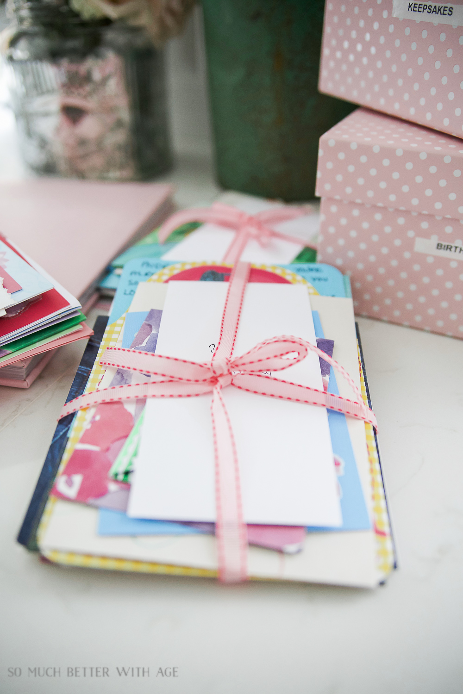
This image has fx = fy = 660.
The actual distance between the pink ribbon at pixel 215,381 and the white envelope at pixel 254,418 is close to 2.7 cm.
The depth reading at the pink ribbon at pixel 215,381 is 31.6 cm.
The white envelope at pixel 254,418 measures 8.1 cm across.
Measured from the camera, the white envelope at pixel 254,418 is 30.4 cm away.
